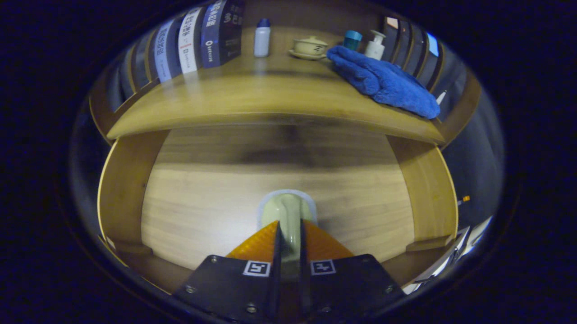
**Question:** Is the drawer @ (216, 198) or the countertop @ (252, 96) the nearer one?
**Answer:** countertop

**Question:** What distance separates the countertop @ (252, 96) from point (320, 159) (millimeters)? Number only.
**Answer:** 155

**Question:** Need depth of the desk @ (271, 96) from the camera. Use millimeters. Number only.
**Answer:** 121

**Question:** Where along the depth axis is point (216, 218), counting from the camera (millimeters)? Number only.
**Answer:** 171

